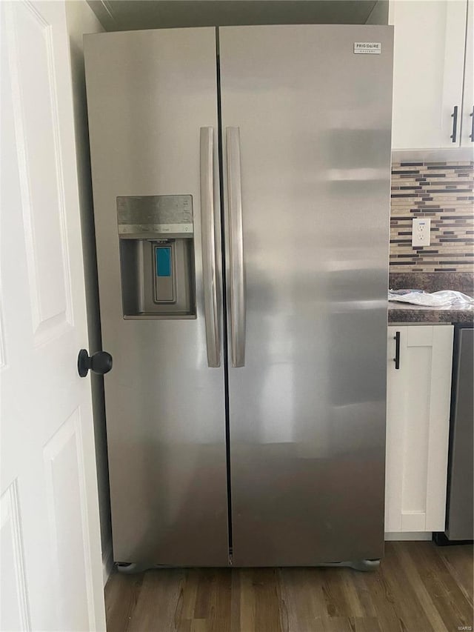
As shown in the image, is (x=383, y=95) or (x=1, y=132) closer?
(x=1, y=132)

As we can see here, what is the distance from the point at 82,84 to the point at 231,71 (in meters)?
0.54

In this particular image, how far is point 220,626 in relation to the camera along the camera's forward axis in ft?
5.16

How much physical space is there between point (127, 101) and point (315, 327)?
37.6 inches

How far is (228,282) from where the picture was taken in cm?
159

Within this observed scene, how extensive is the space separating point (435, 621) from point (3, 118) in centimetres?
182

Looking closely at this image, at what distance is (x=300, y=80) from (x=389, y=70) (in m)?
0.29

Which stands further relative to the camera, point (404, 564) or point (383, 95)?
point (404, 564)

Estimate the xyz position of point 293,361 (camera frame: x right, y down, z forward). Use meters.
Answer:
(0.19, 0.15, 1.66)

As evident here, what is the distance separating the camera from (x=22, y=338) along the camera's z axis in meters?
0.75

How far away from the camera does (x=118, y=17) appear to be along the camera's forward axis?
6.23ft

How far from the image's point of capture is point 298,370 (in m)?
1.67

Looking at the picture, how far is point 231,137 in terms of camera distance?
1.53 metres

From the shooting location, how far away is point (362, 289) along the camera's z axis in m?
1.63

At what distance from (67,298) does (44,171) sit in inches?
10.2

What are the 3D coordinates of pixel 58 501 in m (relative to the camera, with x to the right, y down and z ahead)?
(-0.33, 0.35, 0.92)

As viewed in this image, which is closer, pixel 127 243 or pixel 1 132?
pixel 1 132

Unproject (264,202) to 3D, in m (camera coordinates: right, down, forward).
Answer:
(0.09, -0.37, 1.58)

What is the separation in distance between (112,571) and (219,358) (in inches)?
37.5

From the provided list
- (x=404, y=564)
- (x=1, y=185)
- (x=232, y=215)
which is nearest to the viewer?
(x=1, y=185)

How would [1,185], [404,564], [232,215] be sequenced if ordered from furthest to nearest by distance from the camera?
[404,564], [232,215], [1,185]

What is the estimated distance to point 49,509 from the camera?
0.86m

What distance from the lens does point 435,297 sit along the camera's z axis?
6.32ft
